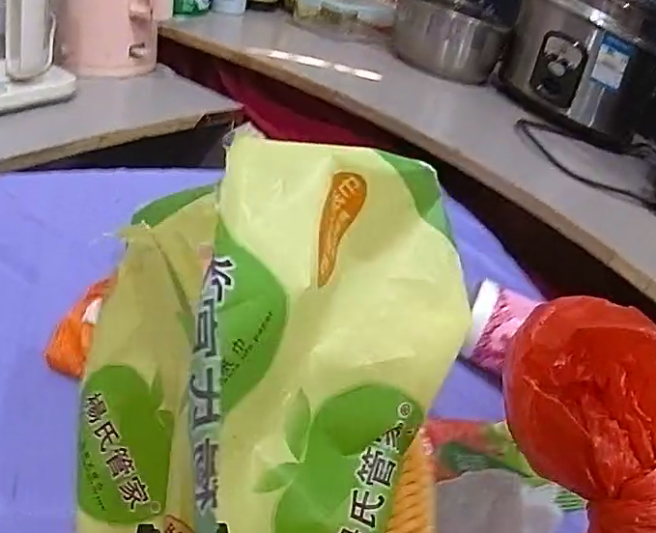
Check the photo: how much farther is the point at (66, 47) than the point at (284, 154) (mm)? 614 millimeters
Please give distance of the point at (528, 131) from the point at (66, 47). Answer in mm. 628 millimeters
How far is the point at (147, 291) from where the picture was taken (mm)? 131 millimeters
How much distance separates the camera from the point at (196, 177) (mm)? 493 millimeters
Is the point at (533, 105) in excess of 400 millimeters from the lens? Yes
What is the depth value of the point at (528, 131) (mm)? 735 millimeters
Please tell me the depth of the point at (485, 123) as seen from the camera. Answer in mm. 746 millimeters
